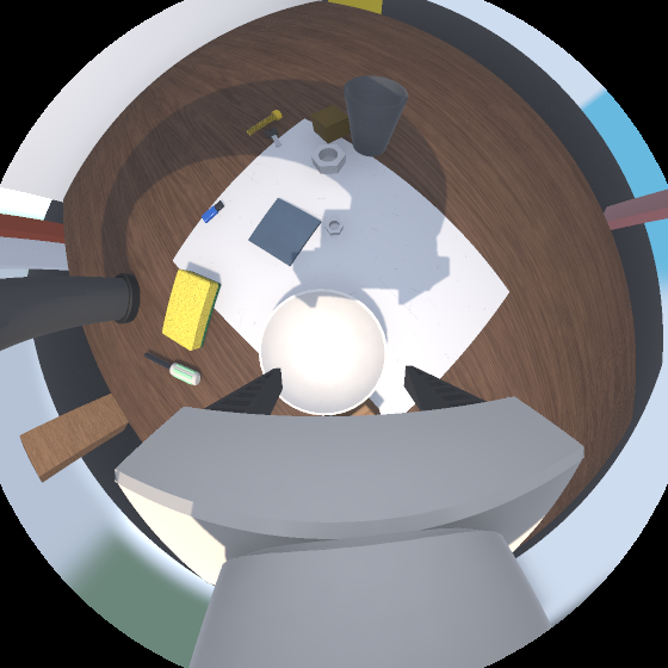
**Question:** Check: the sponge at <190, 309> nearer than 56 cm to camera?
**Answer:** yep

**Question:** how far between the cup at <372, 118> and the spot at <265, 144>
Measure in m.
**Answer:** approx. 0.178 m

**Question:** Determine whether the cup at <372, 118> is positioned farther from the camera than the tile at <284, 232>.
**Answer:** nope

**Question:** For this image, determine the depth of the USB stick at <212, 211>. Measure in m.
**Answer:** approx. 0.255 m

